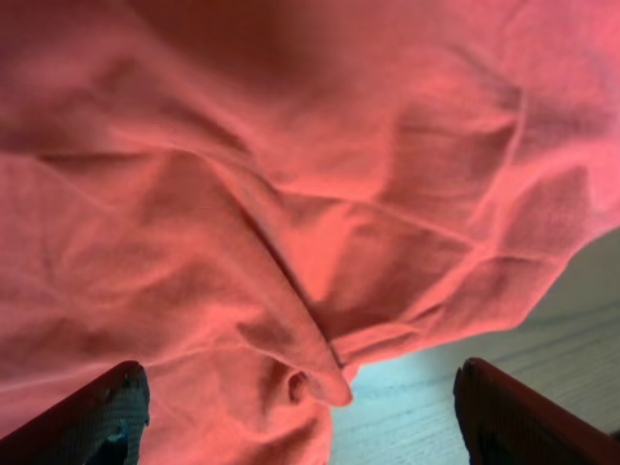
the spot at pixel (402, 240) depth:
17 centimeters.
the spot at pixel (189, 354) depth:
17 centimeters.
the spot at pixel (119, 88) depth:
12 centimeters.
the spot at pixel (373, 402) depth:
22 centimeters.
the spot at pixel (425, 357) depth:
21 centimeters.
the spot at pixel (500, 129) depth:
16 centimeters.
